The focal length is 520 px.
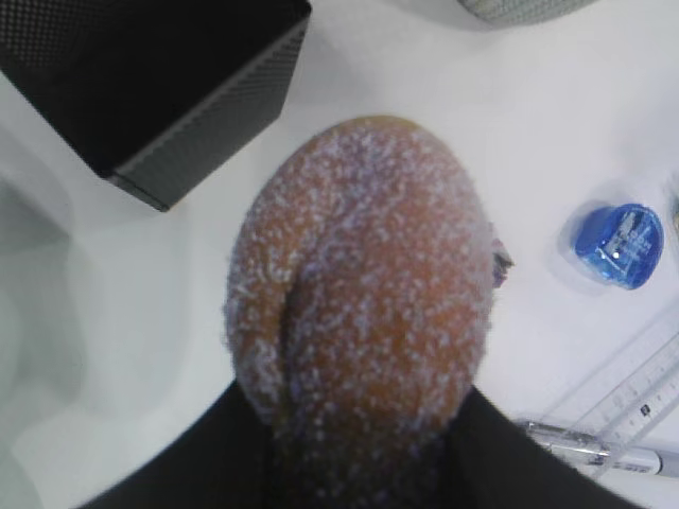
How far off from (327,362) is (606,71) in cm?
27.3

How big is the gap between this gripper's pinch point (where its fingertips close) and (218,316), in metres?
0.133

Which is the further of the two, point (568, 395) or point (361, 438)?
point (568, 395)

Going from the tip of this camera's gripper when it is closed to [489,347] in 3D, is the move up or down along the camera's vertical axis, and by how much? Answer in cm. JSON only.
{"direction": "down", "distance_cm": 2.4}

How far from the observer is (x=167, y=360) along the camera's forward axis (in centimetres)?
23.5

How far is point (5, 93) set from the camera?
0.225 meters

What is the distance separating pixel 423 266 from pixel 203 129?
0.327 feet

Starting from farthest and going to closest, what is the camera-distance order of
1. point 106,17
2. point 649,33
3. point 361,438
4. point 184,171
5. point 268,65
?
point 649,33 → point 106,17 → point 184,171 → point 268,65 → point 361,438

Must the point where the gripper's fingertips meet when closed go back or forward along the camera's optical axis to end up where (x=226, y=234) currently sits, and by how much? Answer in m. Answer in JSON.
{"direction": "forward", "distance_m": 0.121}

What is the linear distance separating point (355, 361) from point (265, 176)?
0.178 metres

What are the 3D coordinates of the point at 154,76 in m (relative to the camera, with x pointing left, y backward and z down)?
(0.085, -0.241, -0.074)

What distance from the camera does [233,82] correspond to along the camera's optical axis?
14.0cm

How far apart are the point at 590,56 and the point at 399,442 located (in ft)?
0.887

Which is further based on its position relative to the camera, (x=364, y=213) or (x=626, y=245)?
(x=626, y=245)

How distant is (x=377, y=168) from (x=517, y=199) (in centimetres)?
19.9

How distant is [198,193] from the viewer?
0.788 feet

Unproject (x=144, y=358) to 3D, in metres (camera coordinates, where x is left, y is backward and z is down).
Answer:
(0.086, -0.233, 0.054)

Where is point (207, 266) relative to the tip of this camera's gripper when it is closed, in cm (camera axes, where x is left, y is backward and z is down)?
(6.3, -11.9, -1.8)

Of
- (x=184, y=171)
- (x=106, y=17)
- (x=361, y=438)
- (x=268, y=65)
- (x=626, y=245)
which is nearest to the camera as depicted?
(x=361, y=438)

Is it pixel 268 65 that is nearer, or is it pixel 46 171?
pixel 268 65

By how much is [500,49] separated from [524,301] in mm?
131

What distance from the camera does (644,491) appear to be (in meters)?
0.279

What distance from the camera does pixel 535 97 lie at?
275 mm

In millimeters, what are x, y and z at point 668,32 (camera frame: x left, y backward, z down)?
(-183, -292, -114)

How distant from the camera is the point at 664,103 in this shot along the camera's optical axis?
0.290 m

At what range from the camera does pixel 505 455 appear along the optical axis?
0.241 feet

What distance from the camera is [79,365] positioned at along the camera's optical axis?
22.7cm
